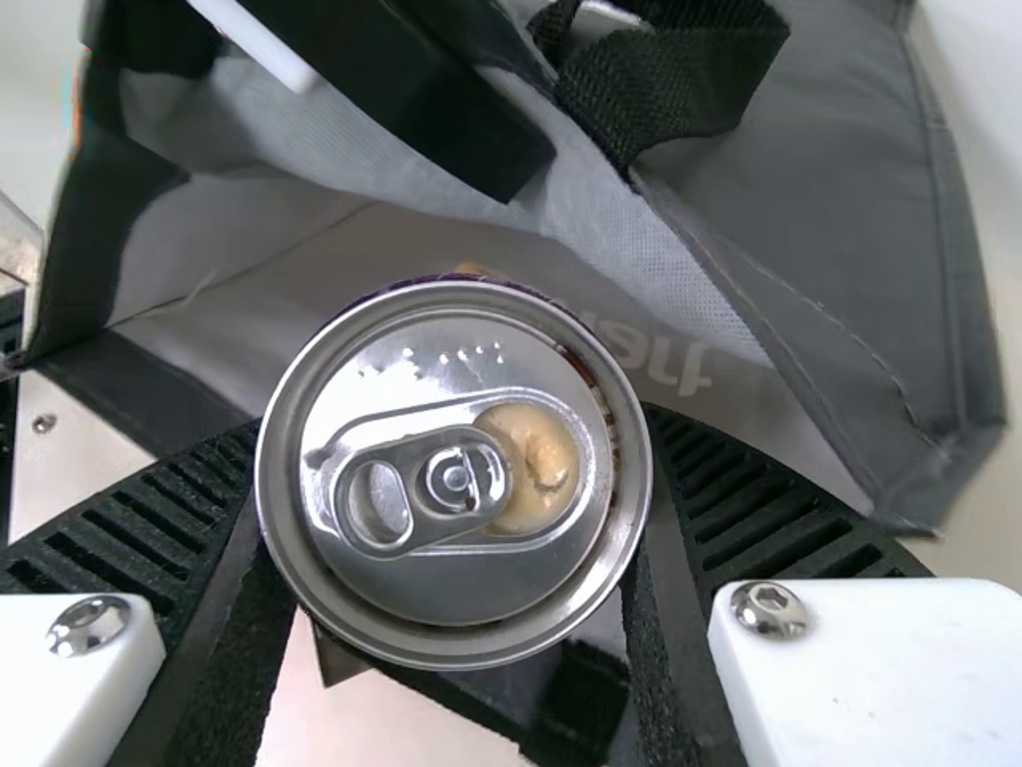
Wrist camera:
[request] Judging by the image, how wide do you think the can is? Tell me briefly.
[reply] My estimate is 0.055 m.
